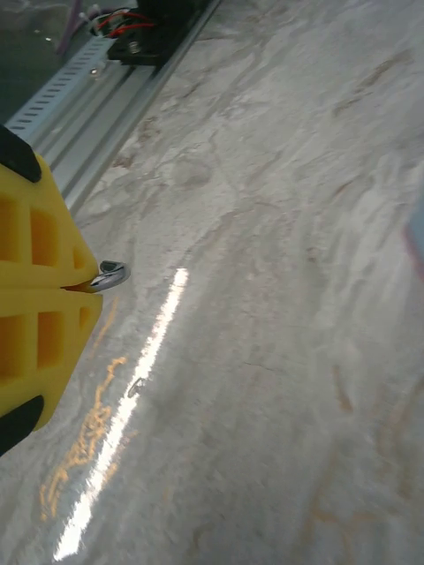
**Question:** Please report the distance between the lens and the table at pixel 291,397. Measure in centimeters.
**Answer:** It's roughly 16.5 cm from the lens.

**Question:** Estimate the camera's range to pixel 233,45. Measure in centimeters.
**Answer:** Approximately 36.6 cm.

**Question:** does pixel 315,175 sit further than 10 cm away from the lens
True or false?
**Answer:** True.

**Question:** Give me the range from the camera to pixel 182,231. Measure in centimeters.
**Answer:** The depth is 23.0 cm.

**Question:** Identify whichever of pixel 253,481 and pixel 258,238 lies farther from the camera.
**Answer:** Pixel 258,238, it's more distant.

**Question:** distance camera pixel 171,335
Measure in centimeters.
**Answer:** 19.0 cm from the camera.

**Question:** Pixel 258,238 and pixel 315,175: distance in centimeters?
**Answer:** Just about 6.9 cm.

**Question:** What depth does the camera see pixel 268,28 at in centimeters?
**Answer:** The depth is 37.8 cm.

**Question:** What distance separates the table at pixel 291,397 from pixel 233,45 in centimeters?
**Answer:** Close to 37.0 cm.

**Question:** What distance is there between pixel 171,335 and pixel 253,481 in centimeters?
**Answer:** Roughly 8.1 cm in a straight line.

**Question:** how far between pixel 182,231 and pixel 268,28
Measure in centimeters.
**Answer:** Estimated: 30.0 cm.

